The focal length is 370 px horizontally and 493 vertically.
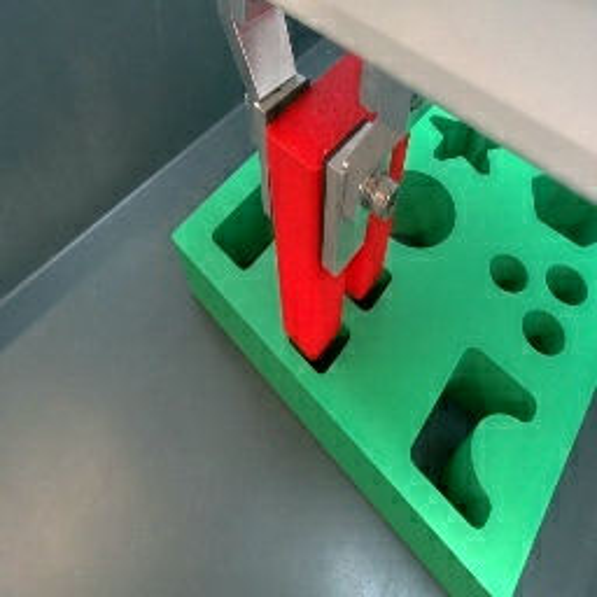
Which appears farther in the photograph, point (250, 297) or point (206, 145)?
point (206, 145)

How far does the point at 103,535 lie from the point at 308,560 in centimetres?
11.9

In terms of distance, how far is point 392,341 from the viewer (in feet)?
0.650

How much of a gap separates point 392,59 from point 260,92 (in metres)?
0.059

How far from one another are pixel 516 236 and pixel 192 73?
283mm

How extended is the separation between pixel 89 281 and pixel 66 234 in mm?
43

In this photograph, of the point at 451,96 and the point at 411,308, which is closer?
the point at 451,96

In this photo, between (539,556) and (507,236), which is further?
(507,236)

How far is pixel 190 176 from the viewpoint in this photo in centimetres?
33.6

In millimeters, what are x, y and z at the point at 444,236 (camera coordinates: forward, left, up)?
(254, -107, 32)

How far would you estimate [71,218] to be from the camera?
0.300 meters

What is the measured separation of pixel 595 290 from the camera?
0.673 feet

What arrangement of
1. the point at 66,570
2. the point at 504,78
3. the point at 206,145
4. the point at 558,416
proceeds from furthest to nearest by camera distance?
1. the point at 206,145
2. the point at 66,570
3. the point at 558,416
4. the point at 504,78

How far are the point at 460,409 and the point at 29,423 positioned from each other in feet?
0.931

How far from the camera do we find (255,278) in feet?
0.722

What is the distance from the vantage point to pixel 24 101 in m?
0.253

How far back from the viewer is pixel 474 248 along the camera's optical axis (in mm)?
222

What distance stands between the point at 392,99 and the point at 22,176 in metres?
0.284

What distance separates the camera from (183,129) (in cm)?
34.4

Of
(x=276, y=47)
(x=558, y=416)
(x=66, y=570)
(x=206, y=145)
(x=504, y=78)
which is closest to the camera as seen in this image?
(x=504, y=78)

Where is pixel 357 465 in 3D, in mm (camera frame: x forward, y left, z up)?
(190, -35, -66)

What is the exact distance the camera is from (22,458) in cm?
23.1

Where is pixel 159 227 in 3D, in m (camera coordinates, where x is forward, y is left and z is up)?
(0.310, 0.113, 0.045)
